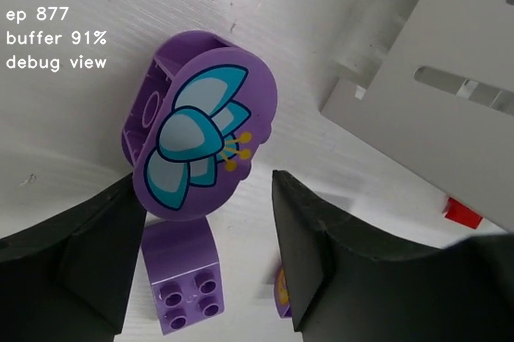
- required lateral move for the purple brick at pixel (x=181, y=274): left
